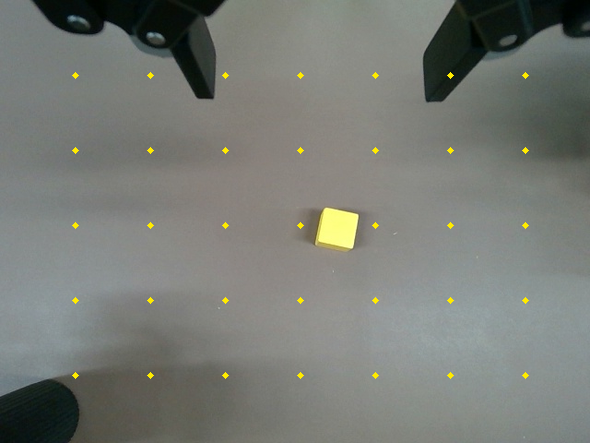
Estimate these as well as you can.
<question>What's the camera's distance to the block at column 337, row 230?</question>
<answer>19.3 in</answer>
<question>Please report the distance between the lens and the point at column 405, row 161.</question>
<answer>22.1 in</answer>
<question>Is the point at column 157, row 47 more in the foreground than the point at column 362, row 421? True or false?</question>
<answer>true</answer>
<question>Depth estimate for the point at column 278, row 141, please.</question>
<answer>22.0 in</answer>
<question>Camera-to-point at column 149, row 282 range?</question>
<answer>20.2 in</answer>
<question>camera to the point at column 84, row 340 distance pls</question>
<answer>19.5 in</answer>
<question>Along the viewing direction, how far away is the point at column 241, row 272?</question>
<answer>20.5 in</answer>
